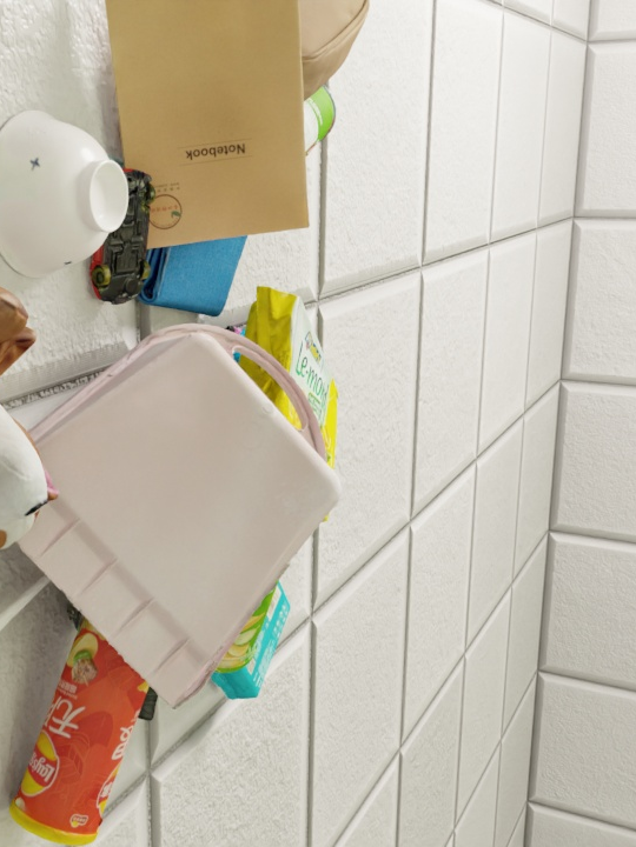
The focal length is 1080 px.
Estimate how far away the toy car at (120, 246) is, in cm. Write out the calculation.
Opposite edges: (140, 171), (111, 303)
Actual size parallel to the image plane ≈ 10.6 cm
Size in pixels = √((140 − 111)² + (303 − 171)²) = 135 px
Distance = focal length × actual size / size in pixels = 1080 × 10.6 / 135 = 84.8 cm
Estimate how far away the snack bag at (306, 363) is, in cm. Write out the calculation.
Opposite edges: (260, 285), (331, 467)
Actual size parallel to the image plane ≈ 18.9 cm
Size in pixels = √((331 − 260)² + (467 − 285)²) = 195 px
Distance = focal length × actual size / size in pixels = 1080 × 18.9 / 195 = 104.7 cm
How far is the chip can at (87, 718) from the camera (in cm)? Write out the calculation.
Opposite edges: (116, 652), (45, 840)
Actual size parallel to the image plane ≈ 15.6 cm
Size in pixels = √((116 − 45)² + (840 − 652)²) = 201 px
Distance = focal length × actual size / size in pixels = 1080 × 15.6 / 201 = 83.8 cm
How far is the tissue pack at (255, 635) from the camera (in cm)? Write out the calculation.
Opposite edges: (288, 600), (225, 695)
Actual size parallel to the image plane ≈ 12.0 cm
Size in pixels = √((288 − 225)² + (695 − 600)²) = 114 px
Distance = focal length × actual size / size in pixels = 1080 × 12.0 / 114 = 113.7 cm
